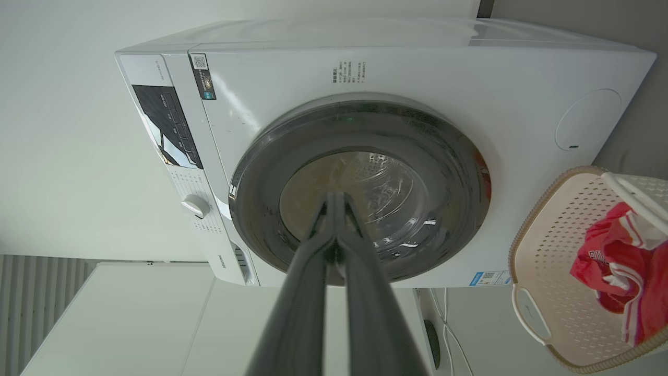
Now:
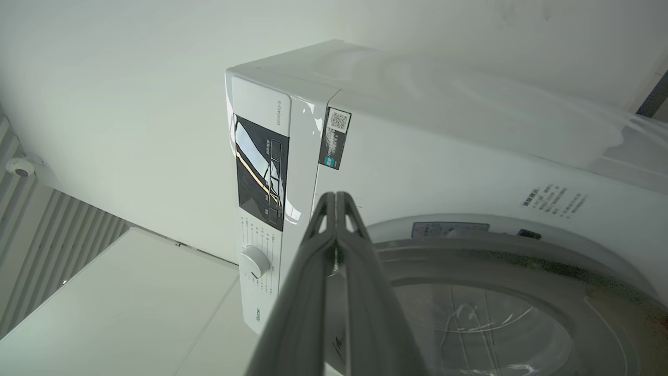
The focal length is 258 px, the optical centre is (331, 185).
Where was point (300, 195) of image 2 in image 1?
[201, 130]
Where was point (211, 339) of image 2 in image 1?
[210, 336]
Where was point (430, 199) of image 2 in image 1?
[282, 99]
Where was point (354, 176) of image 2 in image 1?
[228, 98]
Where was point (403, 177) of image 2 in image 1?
[258, 89]
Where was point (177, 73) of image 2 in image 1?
[88, 96]
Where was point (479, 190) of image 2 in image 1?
[306, 81]
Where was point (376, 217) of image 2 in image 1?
[256, 127]
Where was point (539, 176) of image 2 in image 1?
[333, 58]
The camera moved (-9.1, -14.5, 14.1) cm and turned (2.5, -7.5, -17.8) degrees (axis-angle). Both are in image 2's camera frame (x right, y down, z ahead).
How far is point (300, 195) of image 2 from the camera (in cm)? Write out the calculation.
In image 1: (201, 130)
Lens distortion: small
Corrected for the turn = (201, 130) rotated by (-2.5, 7.5, 17.8) degrees = (261, 114)
Disparity in y = 114 - 195 = -81 px
Pixels from centre = 114 - 185 = -71 px
Depth = (focal length * move down - pixels from centre * move ahead) / disparity = (258 * (-14.5) - (-71) * 14.1) / (-81) = (-3741 - (-1001.1)) / (-81) = -2739.9 / (-81) = 33.8 cm
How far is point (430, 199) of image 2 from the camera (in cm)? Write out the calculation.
In image 1: (282, 99)
Lens distortion: small
Corrected for the turn = (282, 99) rotated by (-2.5, 7.5, 17.8) degrees = (342, 107)
Disparity in y = 107 - 199 = -92 px
Pixels from centre = 107 - 185 = -78 px
Depth = (focal length * move down - pixels from centre * move ahead) / disparity = (258 * (-14.5) - (-78) * 14.1) / (-92) = (-3741 - (-1099.8)) / (-92) = -2641.2 / (-92) = 28.7 cm
